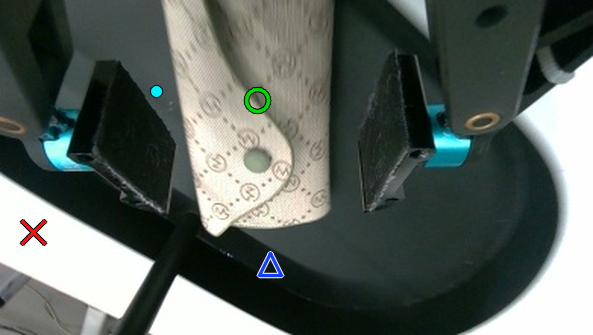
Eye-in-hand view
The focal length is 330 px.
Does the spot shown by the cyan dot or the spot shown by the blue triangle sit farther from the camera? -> My answer is the spot shown by the blue triangle.
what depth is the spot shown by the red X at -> The spot shown by the red X sits about 8 inches away.
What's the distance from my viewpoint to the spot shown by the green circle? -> About 5 inches from the camera.
